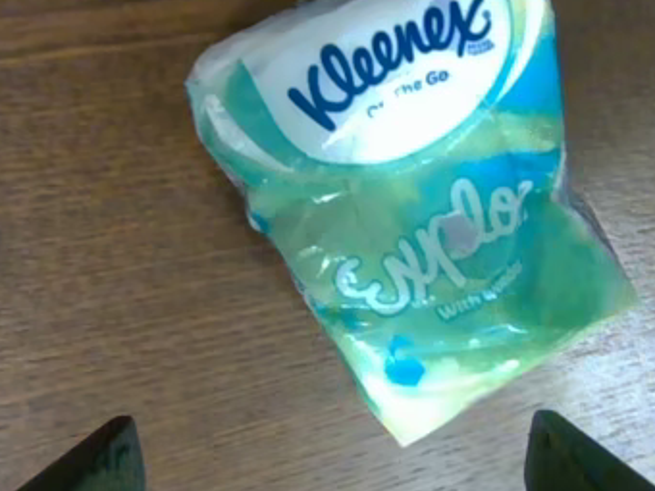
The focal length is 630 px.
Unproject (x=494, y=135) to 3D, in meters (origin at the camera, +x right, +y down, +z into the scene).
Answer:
(0.025, -0.017, 0.095)

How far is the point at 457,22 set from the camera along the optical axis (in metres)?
0.085

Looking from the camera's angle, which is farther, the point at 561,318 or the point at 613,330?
the point at 613,330

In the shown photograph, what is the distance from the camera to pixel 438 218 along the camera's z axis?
0.317 ft

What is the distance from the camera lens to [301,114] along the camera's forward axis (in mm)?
85

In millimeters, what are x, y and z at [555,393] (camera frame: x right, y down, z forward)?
(60, 39, 163)

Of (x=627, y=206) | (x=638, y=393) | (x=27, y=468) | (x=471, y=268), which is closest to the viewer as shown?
(x=471, y=268)

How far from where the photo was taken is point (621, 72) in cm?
13.6

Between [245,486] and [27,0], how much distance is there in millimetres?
108

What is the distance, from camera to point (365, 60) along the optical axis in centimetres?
8.4

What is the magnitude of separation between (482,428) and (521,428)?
0.039 feet

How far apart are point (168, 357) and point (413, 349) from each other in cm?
5.2

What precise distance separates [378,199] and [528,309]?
32 millimetres

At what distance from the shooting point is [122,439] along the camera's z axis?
8.8 cm

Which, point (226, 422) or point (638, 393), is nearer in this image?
point (226, 422)

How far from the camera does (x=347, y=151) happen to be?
0.089 metres

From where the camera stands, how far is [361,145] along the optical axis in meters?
0.089

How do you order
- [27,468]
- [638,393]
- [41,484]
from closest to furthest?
1. [41,484]
2. [27,468]
3. [638,393]

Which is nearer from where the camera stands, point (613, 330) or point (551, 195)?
point (551, 195)

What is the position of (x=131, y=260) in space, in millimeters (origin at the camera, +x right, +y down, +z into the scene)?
(-37, 3, 118)

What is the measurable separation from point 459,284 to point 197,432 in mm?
69

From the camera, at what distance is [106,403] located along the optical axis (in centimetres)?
12.7

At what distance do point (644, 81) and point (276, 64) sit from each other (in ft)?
0.315
